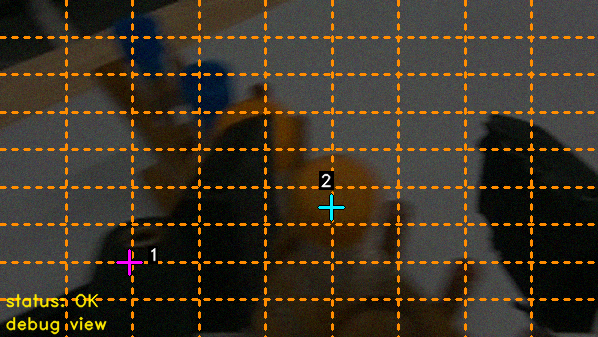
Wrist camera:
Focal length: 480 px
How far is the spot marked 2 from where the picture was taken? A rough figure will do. Approximately 11 centimetres.
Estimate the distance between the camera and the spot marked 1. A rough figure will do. Approximately 7 centimetres.
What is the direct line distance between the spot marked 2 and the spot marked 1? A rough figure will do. Approximately 5 centimetres.
